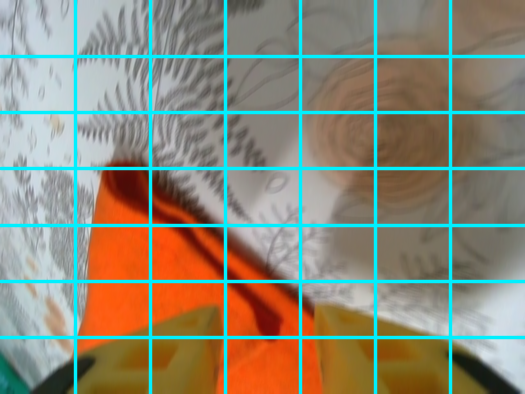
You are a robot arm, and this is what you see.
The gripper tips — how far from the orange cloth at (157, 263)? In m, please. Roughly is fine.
The gap is 0.07 m.
